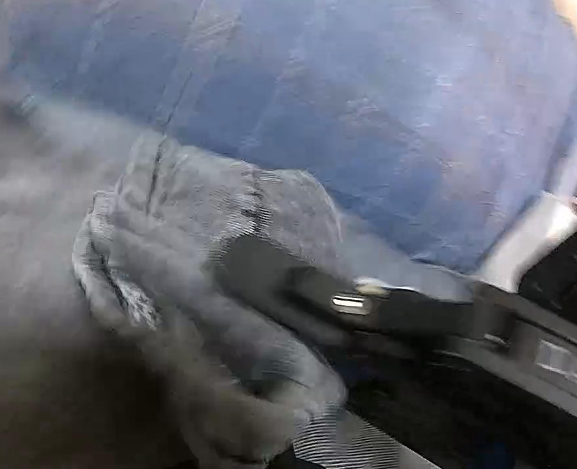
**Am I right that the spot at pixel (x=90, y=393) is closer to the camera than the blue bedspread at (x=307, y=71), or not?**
Yep

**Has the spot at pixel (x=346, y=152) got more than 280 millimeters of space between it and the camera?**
Yep

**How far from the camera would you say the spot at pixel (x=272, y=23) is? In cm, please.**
Close to 33.1 centimeters.

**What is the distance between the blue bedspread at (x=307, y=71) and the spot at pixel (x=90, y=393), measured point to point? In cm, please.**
Looks like 33.3 centimeters.

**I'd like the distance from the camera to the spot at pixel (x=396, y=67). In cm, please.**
40.0 centimeters or so.

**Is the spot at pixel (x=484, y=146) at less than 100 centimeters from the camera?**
Yep

